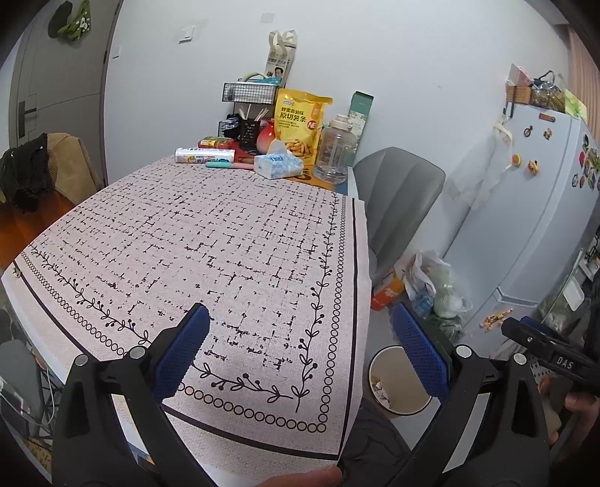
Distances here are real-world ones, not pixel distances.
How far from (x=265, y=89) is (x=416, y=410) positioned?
129.2 cm

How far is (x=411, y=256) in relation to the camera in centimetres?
129.1

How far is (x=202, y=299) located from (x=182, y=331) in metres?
0.222

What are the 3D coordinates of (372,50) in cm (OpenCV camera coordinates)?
(34.0, -88.7, 76.3)

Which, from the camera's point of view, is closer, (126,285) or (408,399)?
(126,285)

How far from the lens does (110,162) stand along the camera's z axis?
4.402 feet

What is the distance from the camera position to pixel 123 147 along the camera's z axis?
125.7 cm

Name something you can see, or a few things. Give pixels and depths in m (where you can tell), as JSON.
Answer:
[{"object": "woven cloth", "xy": [210, 240], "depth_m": 0.386}, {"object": "worktop", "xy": [56, 360]}, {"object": "water jug", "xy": [336, 152]}, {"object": "snack bag", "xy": [300, 124], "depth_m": 0.767}, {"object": "fridge", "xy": [536, 210]}]

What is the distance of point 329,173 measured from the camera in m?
0.725

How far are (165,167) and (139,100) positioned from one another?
3.461ft

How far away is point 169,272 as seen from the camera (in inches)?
11.95

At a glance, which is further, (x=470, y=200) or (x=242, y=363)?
(x=470, y=200)

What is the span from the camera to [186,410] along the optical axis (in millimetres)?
162

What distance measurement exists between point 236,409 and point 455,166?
1.309 m

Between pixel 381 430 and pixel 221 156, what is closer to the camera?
pixel 381 430

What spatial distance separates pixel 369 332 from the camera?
3.825 feet

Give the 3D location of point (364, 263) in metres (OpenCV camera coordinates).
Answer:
(0.125, 0.045, 0.434)

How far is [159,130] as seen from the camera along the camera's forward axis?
1.162 metres
